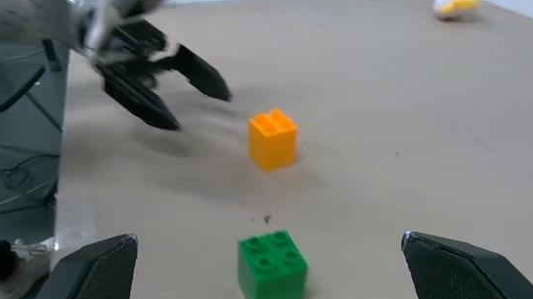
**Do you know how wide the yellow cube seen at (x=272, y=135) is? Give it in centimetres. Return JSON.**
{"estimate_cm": 3.9}

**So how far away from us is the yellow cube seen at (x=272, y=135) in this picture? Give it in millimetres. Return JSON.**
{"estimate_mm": 306}

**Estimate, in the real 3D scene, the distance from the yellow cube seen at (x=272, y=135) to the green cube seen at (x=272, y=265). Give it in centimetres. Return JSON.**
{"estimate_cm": 13.5}

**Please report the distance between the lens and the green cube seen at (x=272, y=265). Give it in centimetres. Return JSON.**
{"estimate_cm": 20.4}

